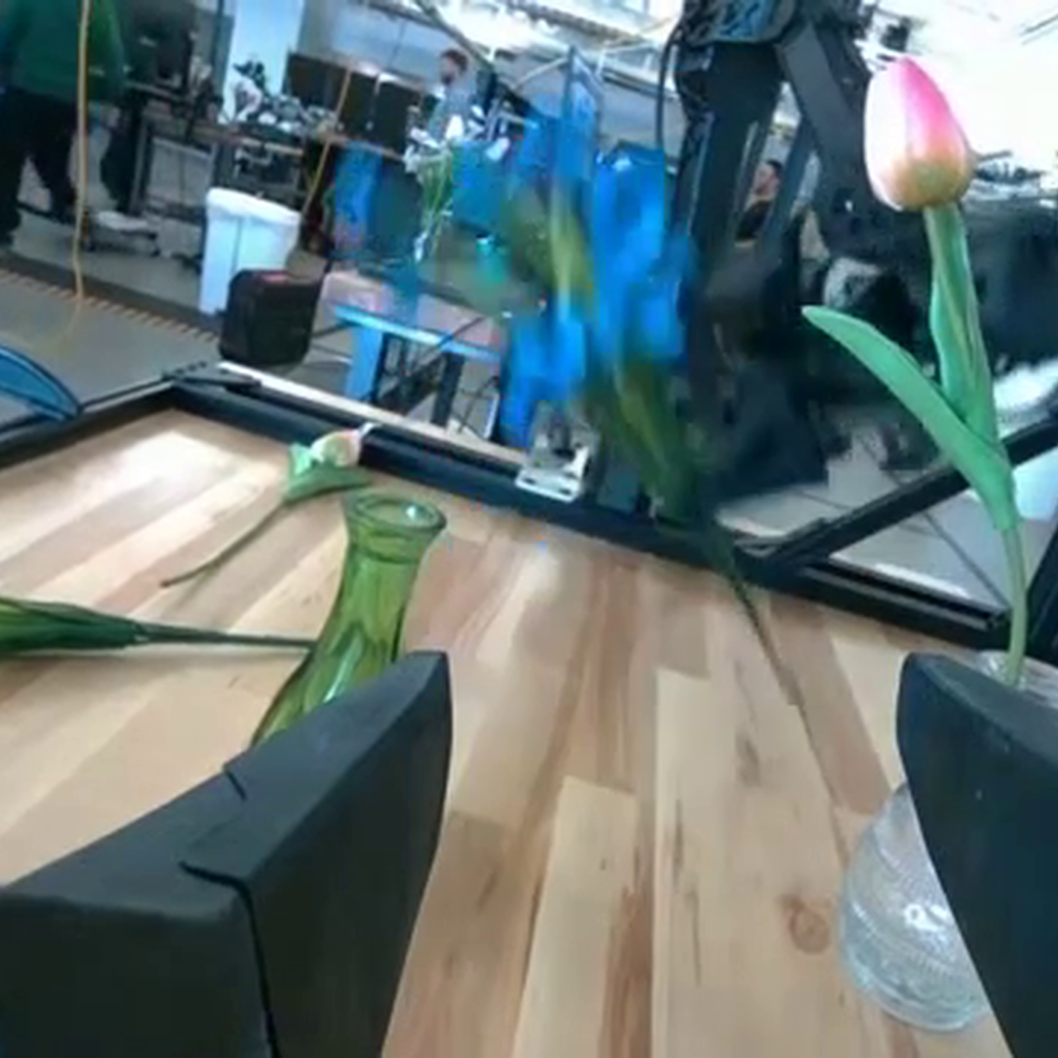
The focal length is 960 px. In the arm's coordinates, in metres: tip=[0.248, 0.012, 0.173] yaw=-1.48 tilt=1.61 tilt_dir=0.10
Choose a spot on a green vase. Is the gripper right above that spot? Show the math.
Green vase: pixel (395, 527)
Where the gripper would land: below the picture
Error right in the picture ≈ -0.067 m
Error up in the picture ≈ 0.224 m
Picture right, in the arm's axes = (cos(yaw), sin(yaw)) = (cos(-1.48), sin(-1.48)) = (0.091, -0.996)
Picture up, in the arm's axes = (-sin(yaw), cos(yaw)) = (0.996, 0.091)
Move = error right · picture right + error up · picture up = -0.067 · (0.091, -0.996) + 0.224 · (0.996, 0.091) = (0.217, 0.087) m
Target = tip + move = (0.248, 0.012) + (0.217, 0.087) = (0.465, 0.099) m
Length of the move = √(0.217² + 0.087²) = 0.234 m
Lined up (within 0.02 m)? 0.234 ≥ 0.02, so no
